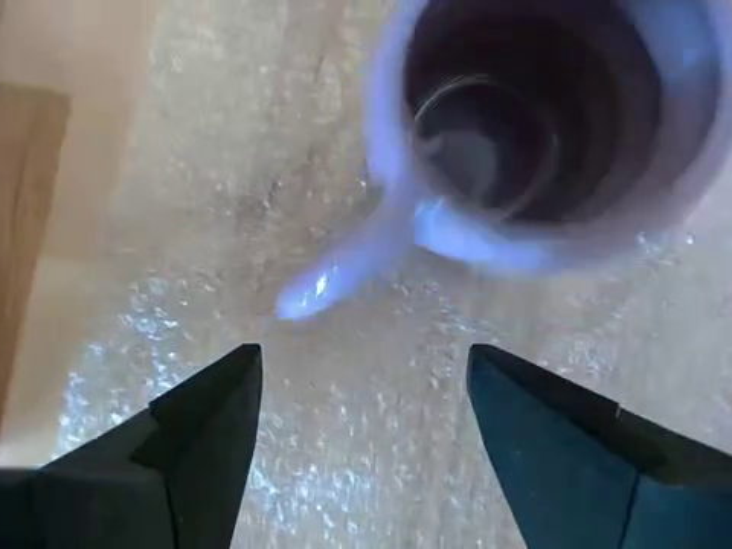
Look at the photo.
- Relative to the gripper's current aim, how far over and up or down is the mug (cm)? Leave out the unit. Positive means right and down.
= [6.0, -5.5]
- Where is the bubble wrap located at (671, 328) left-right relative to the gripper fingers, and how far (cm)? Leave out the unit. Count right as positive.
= 15.8
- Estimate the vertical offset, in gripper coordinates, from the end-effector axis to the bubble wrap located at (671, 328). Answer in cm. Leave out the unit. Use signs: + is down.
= 4.7
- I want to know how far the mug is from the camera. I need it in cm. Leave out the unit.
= 21.0
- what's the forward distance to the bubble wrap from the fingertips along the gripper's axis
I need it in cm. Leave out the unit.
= 11.7
